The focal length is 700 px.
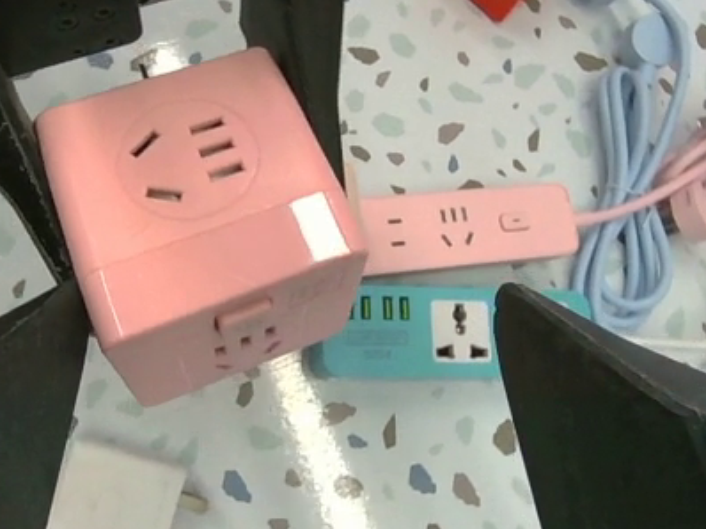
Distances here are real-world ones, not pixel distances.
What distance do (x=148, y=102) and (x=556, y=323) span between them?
99mm

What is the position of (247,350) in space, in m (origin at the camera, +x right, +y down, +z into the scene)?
(-0.026, 0.021, 0.168)

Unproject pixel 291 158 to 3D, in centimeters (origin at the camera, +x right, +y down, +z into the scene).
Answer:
(-1.3, -2.3, 15.1)

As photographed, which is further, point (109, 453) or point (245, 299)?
point (109, 453)

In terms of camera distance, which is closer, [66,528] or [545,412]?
[545,412]

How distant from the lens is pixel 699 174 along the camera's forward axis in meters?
0.447

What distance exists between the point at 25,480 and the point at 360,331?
0.881 feet

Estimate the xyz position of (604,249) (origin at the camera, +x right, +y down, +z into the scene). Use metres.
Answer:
(0.152, -0.010, 0.437)

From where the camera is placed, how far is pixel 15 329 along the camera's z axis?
4.35 inches

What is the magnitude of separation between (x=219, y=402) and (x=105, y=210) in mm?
252

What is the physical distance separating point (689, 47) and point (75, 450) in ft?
1.423

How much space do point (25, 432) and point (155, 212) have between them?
51mm

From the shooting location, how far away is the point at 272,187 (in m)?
0.148

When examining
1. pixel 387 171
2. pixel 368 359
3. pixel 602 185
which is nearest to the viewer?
pixel 368 359

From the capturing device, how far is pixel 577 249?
1.363ft

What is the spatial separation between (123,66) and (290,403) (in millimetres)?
220

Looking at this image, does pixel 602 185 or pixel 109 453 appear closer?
pixel 109 453

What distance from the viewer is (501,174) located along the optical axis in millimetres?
452

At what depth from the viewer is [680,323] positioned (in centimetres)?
46.3

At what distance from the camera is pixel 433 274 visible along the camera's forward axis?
0.426 meters

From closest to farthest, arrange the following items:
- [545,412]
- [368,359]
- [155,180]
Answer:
[545,412]
[155,180]
[368,359]

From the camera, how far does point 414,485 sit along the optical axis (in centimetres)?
39.7

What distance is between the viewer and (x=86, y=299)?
0.446 ft
